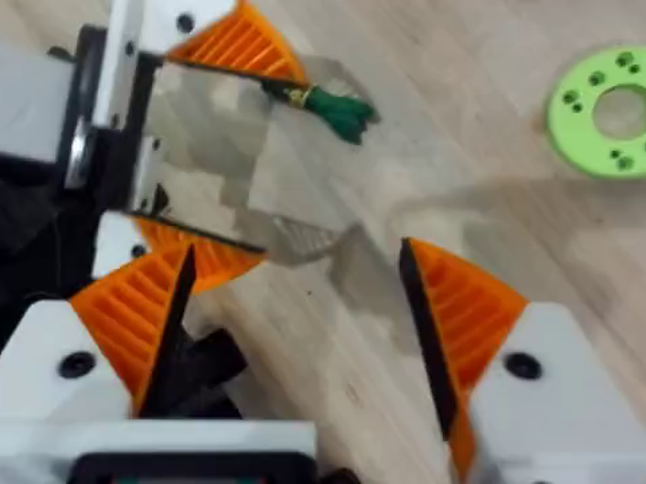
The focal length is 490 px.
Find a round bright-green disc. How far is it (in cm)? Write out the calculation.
Location: (638, 67)
Edges: (626, 46), (626, 178)
Apparent size = 178 - 46 = 132 px
Physical size ≈ 8.7 cm
Depth = focal length * physical size / apparent size = 490 * 8.7 / 132 = 32.3 cm
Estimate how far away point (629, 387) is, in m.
0.362
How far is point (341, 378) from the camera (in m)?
0.439
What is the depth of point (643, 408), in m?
0.360
